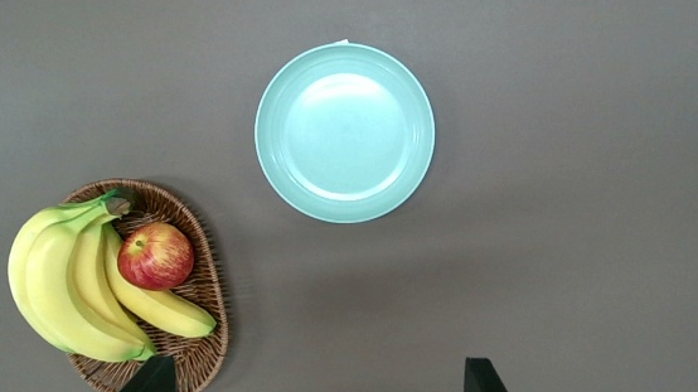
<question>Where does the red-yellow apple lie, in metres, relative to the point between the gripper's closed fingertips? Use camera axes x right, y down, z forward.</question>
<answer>(-0.200, 0.016, 0.357)</answer>
